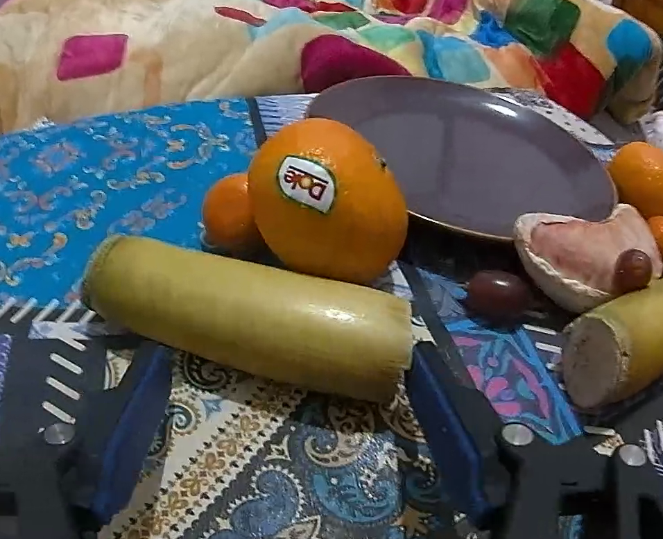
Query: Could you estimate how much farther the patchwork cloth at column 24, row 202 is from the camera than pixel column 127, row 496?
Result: Looks like 11.6 cm.
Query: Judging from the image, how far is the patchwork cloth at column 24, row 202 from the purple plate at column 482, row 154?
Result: 27.3 cm or so.
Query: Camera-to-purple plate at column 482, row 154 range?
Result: Estimated at 25.3 cm.
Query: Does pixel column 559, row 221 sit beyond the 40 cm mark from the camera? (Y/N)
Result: N
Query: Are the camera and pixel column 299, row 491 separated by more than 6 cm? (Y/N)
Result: Y
